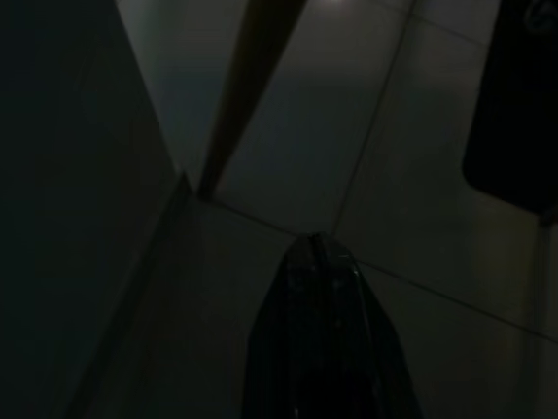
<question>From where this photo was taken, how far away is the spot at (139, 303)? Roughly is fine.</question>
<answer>Approximately 69 cm</answer>
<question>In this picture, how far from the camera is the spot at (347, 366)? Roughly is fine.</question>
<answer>Approximately 7 cm</answer>
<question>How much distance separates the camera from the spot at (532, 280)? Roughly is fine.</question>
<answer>Approximately 80 cm</answer>
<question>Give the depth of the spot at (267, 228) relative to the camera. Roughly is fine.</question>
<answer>Approximately 77 cm</answer>
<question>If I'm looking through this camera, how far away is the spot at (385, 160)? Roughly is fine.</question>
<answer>Approximately 84 cm</answer>
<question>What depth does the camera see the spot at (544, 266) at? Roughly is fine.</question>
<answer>Approximately 81 cm</answer>
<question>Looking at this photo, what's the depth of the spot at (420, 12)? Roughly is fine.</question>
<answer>Approximately 95 cm</answer>
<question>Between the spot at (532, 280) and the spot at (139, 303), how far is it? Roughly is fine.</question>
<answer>Approximately 78 cm</answer>
